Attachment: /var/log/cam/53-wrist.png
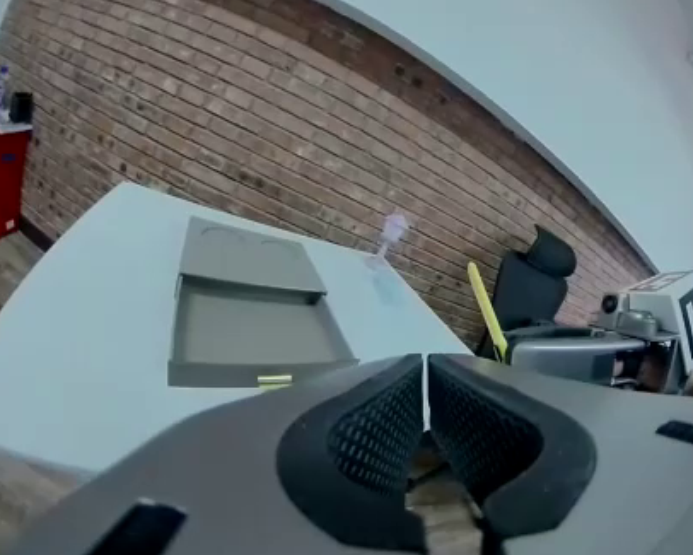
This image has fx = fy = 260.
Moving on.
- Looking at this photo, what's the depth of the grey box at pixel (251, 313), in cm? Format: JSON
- {"estimate_cm": 41.2}
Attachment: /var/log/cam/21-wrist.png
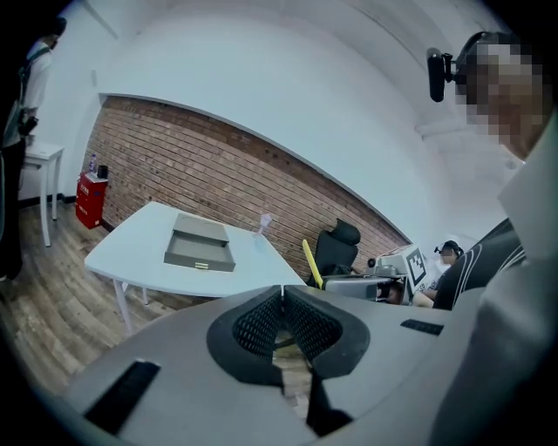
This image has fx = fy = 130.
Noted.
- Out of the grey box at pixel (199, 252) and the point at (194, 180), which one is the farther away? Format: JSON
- {"estimate": "point at (194, 180)"}
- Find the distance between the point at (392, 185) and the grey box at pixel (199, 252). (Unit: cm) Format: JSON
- {"estimate_cm": 167.7}
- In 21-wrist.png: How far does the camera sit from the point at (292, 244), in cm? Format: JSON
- {"estimate_cm": 118.0}
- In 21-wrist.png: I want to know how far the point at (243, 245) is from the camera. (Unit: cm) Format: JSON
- {"estimate_cm": 69.7}
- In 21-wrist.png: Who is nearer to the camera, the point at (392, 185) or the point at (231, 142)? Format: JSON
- {"estimate": "point at (231, 142)"}
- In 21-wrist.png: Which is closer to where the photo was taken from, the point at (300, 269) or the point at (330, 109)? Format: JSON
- {"estimate": "point at (330, 109)"}
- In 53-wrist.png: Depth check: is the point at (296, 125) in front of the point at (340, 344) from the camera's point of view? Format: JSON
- {"estimate": false}
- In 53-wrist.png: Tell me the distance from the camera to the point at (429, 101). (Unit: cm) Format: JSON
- {"estimate_cm": 73.2}
